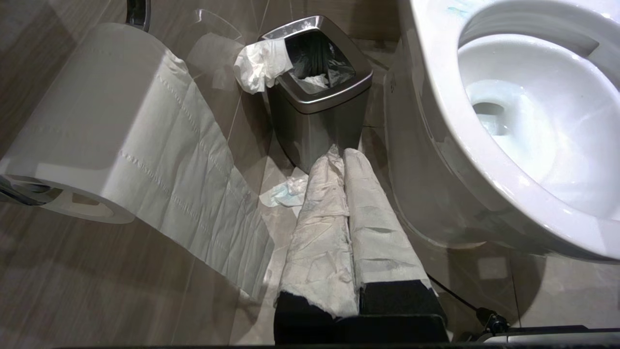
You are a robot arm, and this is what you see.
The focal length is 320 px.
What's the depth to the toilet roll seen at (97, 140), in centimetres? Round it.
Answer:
Around 16 cm.
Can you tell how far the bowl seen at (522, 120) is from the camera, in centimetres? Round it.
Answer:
Maybe 60 cm.
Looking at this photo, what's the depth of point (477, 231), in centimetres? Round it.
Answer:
It's about 60 cm away.
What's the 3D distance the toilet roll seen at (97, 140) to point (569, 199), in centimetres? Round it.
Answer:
Close to 59 cm.
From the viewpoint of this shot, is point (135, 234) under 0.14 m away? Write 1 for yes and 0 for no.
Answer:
0
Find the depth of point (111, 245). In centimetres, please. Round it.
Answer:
Close to 29 cm.
